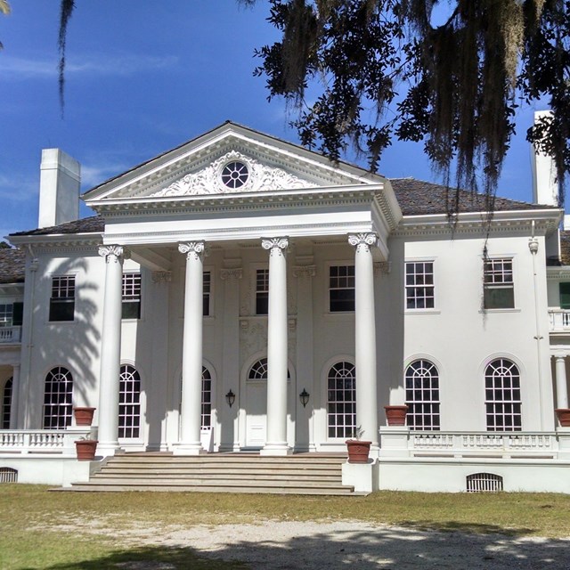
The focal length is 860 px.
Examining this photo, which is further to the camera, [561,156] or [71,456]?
[71,456]

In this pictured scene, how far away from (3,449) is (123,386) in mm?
5568

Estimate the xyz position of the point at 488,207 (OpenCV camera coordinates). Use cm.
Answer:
(204, -77, 865)

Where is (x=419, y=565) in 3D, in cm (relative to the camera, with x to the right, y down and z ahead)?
(185, 384, 1185)

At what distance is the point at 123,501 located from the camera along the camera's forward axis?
2045 cm

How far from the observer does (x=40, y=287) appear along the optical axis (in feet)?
107

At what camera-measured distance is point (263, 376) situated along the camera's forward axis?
30.5m

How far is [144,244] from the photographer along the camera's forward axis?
90.3ft

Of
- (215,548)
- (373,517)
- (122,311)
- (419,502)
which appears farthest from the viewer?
(122,311)

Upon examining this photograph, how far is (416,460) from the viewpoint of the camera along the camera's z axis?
23875mm

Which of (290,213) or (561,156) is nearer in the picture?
(561,156)

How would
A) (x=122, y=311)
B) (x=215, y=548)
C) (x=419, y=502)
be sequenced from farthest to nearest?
1. (x=122, y=311)
2. (x=419, y=502)
3. (x=215, y=548)

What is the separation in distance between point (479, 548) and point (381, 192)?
14.2 metres

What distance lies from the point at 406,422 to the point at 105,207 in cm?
1177

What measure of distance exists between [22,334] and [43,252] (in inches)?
125

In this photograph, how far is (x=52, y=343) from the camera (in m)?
32.0

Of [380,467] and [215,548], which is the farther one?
[380,467]

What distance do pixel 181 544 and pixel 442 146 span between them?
27.0 ft

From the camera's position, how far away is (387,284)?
29.6m

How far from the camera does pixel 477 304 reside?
2889cm

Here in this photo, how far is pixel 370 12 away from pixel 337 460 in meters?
17.6

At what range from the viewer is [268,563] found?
11961 millimetres

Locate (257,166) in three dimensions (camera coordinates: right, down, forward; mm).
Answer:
(-852, -3700, 27094)
